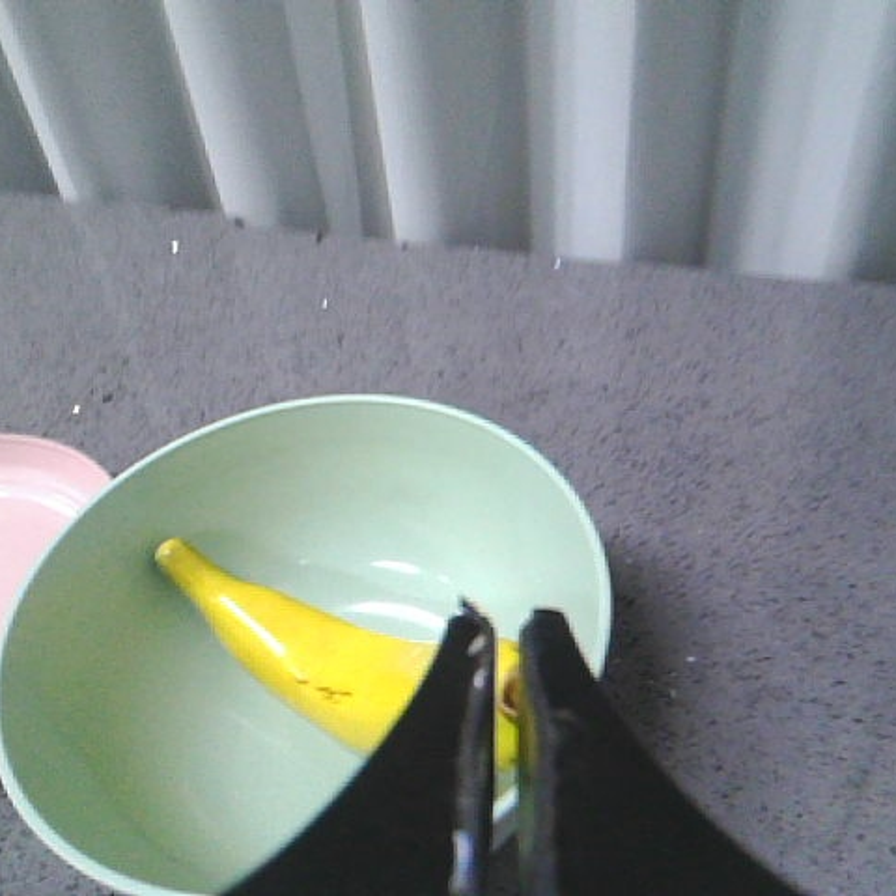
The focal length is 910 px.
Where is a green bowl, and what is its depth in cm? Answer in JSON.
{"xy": [159, 770], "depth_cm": 31.7}
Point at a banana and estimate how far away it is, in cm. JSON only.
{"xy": [350, 676], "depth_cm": 32.3}
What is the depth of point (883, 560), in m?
0.412
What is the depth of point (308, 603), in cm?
38.4
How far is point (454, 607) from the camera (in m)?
0.382
